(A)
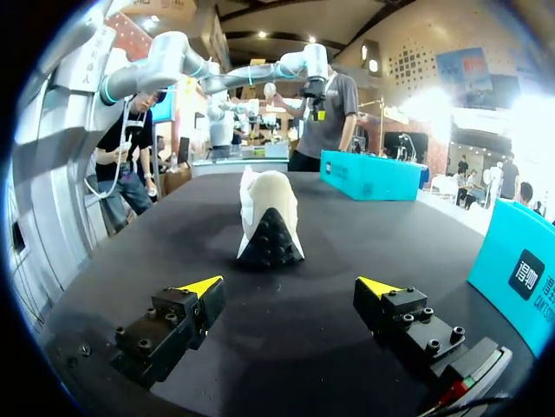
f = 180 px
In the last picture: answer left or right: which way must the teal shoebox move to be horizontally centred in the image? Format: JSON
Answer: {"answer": "left"}
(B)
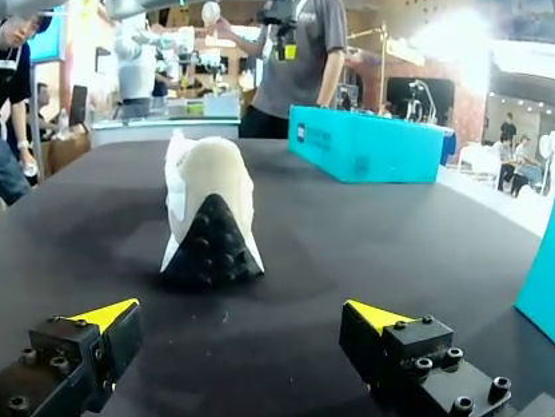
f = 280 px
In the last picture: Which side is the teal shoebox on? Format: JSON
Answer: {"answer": "right"}
